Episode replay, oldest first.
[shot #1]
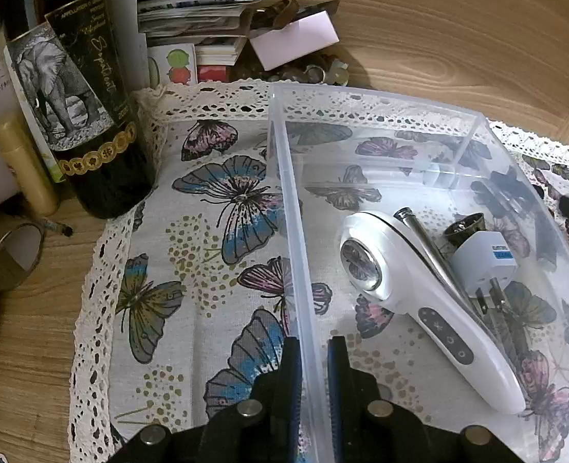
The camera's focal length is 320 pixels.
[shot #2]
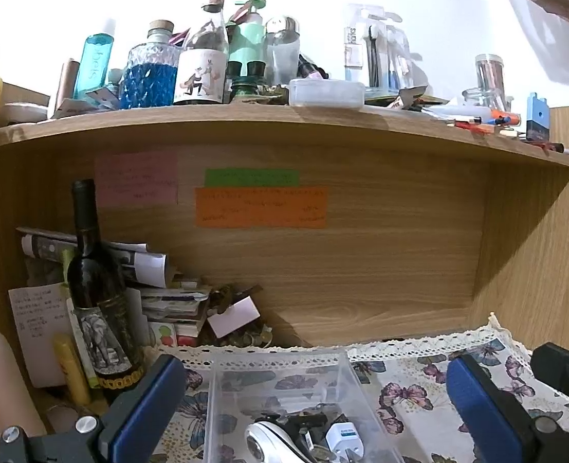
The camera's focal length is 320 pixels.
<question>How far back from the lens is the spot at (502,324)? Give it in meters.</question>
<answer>Measured from the camera, the spot at (502,324) is 0.446 meters away.</answer>
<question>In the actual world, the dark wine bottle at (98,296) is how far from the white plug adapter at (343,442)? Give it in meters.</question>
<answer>A string stretched from the dark wine bottle at (98,296) to the white plug adapter at (343,442) would measure 0.295 meters.</answer>
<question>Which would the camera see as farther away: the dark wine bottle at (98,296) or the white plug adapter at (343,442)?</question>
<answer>Of the dark wine bottle at (98,296) and the white plug adapter at (343,442), the more distant from the viewpoint is the dark wine bottle.</answer>
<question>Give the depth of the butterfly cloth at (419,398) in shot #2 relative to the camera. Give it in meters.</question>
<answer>The scene depth at the butterfly cloth at (419,398) in shot #2 is 0.351 meters.</answer>
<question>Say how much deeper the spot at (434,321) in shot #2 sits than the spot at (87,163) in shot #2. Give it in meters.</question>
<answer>The depth offset of the spot at (434,321) in shot #2 relative to the spot at (87,163) in shot #2 is 0.111 meters.</answer>
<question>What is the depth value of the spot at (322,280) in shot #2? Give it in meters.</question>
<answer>The z-distance from the camera to the spot at (322,280) in shot #2 is 0.518 meters.</answer>
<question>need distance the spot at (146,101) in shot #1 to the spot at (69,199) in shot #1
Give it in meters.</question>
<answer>The distance of the spot at (146,101) in shot #1 from the spot at (69,199) in shot #1 is about 0.110 meters.</answer>
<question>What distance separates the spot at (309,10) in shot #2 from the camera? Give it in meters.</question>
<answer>The camera is separated from the spot at (309,10) in shot #2 by 0.442 meters.</answer>
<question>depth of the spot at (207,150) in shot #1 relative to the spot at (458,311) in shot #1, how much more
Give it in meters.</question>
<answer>Behind the spot at (458,311) in shot #1, at a greater camera distance, sits the spot at (207,150) in shot #1, by 0.110 meters.</answer>
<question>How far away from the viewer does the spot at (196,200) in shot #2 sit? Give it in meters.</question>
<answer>Looking through the camera, the spot at (196,200) in shot #2 is about 0.475 meters away.</answer>
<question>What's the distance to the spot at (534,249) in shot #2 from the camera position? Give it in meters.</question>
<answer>The distance between the camera and the spot at (534,249) in shot #2 comes out to 0.386 meters.</answer>
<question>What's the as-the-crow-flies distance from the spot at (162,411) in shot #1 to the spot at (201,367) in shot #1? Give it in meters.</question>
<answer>Measured point to point, the spot at (162,411) in shot #1 and the spot at (201,367) in shot #1 are 0.032 meters apart.</answer>
